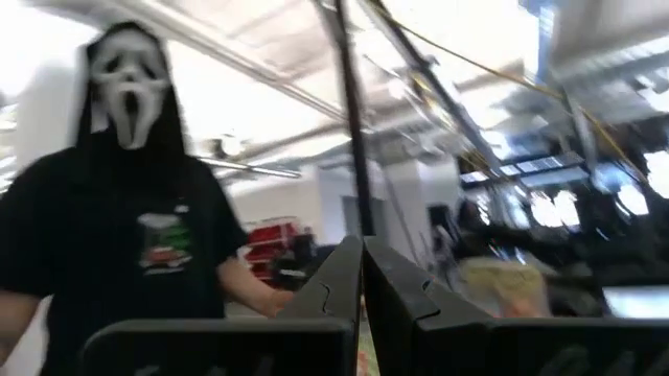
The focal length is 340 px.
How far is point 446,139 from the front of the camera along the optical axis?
4.073m

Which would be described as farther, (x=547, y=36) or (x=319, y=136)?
(x=319, y=136)

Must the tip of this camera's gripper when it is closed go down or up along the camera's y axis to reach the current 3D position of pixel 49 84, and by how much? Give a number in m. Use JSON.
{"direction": "up", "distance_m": 0.646}

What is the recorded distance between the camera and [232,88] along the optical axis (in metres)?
2.676

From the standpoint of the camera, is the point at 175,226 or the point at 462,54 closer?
the point at 175,226

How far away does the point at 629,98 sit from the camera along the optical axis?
11.400 feet

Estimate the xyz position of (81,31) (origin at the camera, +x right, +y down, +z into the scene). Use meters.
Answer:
(-1.506, -0.955, 2.014)

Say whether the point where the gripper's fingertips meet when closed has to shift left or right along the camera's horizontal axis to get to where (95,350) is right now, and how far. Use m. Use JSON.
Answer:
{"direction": "left", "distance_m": 0.036}

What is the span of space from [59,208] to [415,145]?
3957 millimetres

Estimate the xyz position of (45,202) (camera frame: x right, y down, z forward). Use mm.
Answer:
(-417, 17, 488)

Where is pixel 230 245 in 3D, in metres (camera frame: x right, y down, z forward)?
(-0.208, 0.114, 0.696)

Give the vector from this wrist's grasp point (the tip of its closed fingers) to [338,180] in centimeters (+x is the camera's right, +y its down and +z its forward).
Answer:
(6.2, -13.7, 375.4)

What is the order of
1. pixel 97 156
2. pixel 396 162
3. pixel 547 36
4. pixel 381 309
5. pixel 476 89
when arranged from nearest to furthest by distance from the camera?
pixel 381 309 → pixel 97 156 → pixel 547 36 → pixel 476 89 → pixel 396 162

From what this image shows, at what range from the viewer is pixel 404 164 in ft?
14.335

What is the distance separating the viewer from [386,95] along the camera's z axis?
3.320 m

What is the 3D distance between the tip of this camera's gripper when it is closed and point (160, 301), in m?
0.557

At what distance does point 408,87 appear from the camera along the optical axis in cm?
322.6

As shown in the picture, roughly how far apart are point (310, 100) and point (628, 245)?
271.8 centimetres

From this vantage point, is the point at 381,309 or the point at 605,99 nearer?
the point at 381,309

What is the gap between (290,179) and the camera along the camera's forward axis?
367.4cm

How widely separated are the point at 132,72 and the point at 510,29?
2.927 meters

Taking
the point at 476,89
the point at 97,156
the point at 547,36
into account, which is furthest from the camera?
the point at 476,89

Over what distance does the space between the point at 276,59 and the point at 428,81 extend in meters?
1.373

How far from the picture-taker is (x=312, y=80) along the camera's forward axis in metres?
2.878

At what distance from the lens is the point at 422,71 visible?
2.893 m

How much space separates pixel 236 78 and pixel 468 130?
2.536 metres

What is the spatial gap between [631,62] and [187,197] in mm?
4058
